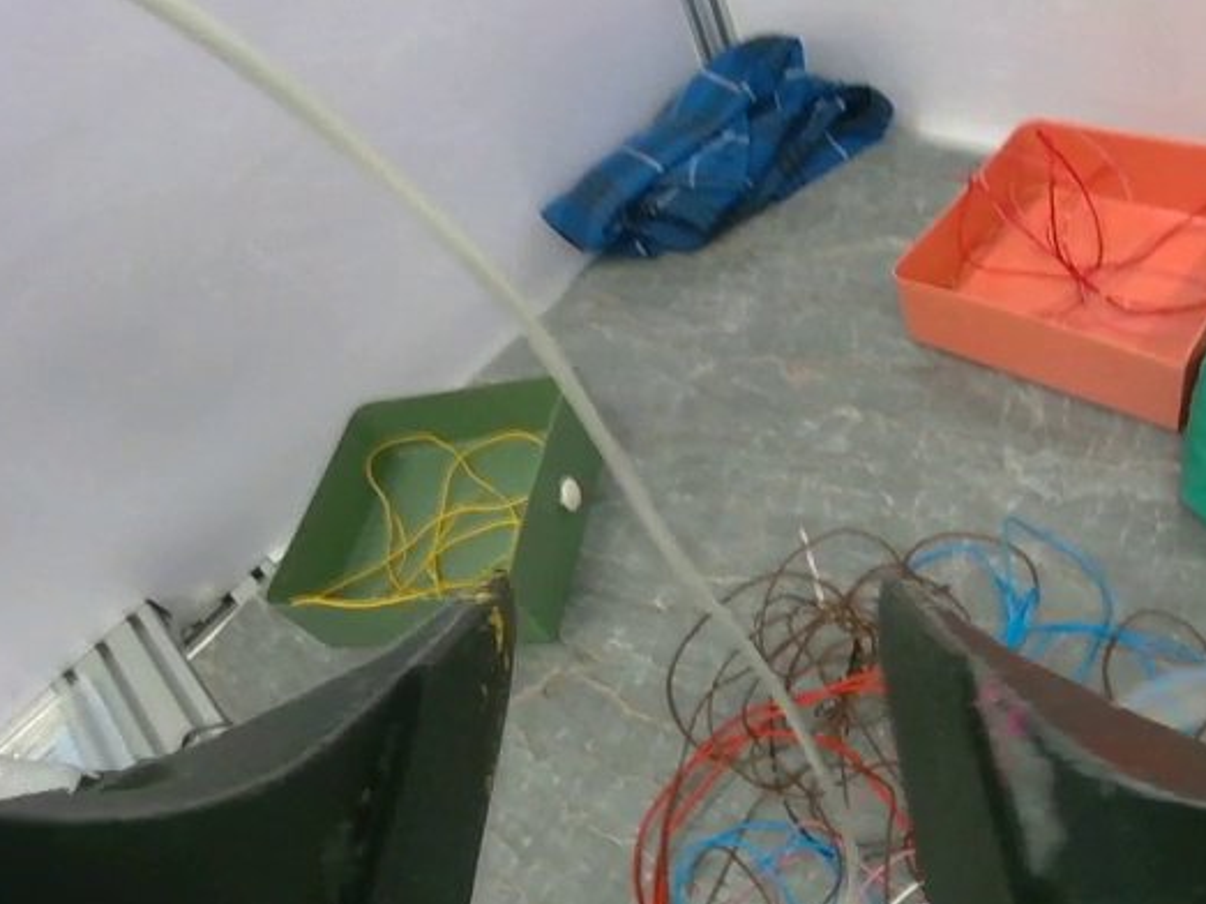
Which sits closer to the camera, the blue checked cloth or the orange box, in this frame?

the orange box

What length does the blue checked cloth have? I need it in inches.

approx. 10.3 in

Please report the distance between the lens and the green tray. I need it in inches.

approx. 26.6 in

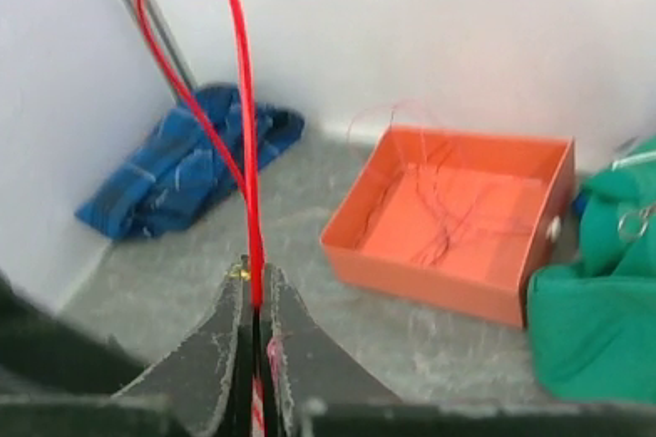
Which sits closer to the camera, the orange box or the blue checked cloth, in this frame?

the orange box

